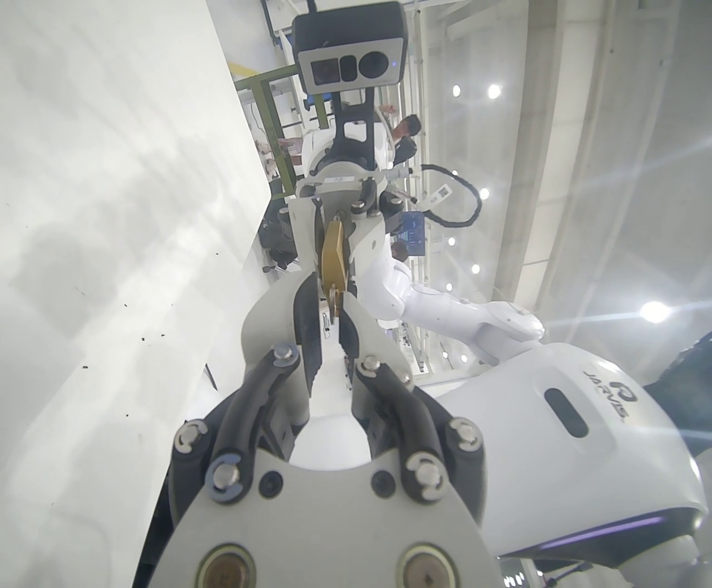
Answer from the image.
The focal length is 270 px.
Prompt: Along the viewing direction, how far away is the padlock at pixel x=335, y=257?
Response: 13.5 centimetres.

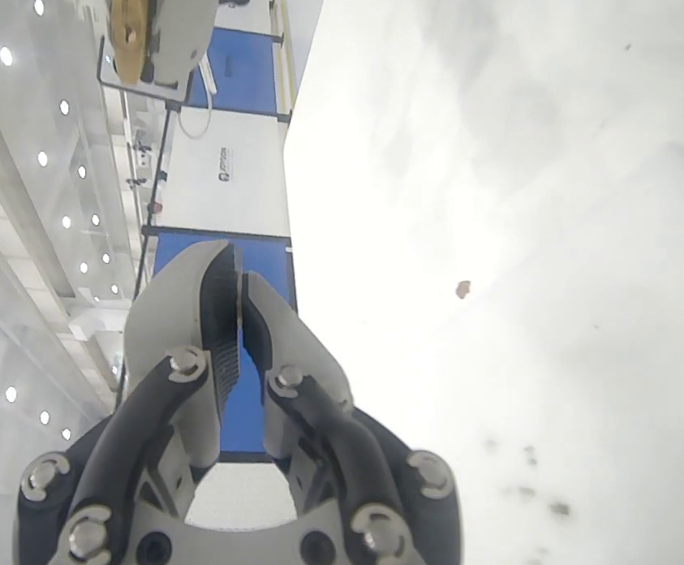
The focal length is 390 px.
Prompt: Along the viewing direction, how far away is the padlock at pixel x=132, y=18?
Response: 12.2 centimetres.

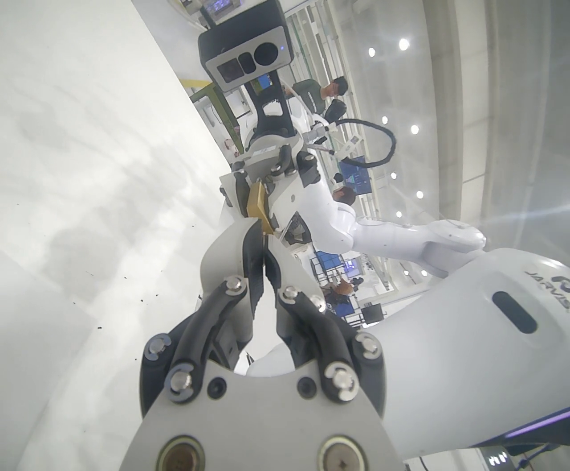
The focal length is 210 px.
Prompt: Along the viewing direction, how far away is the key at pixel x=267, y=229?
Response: 13.8 centimetres.

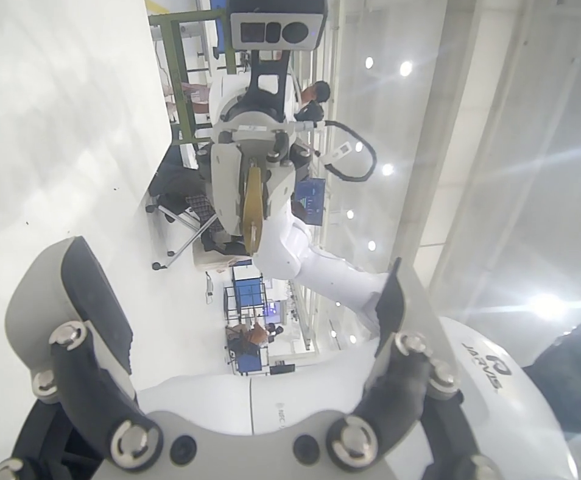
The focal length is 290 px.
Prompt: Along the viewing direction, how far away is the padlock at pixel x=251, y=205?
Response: 17.0 centimetres.

